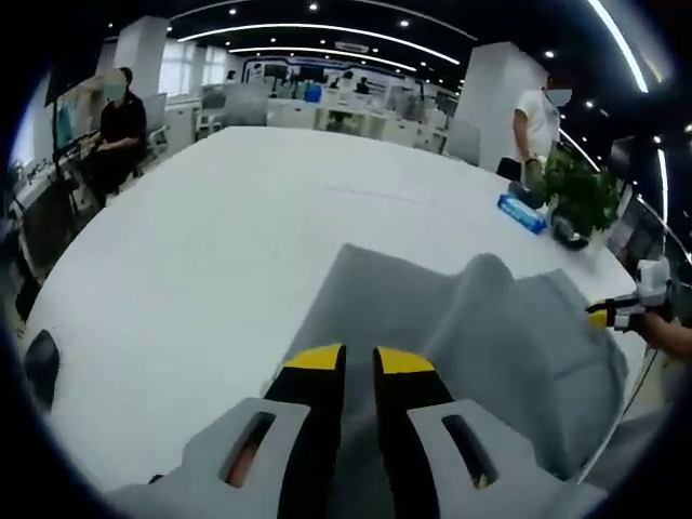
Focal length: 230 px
A string stretched from the point at (406, 223) to the point at (524, 235) would measure 37 centimetres.
Of the point at (340, 55) and the point at (406, 223), the more distant from the viewpoint is the point at (340, 55).
From the viewpoint of this photo, the point at (524, 277) is 31 centimetres away.
In this image, the depth of the point at (524, 235) is roughly 47 centimetres.
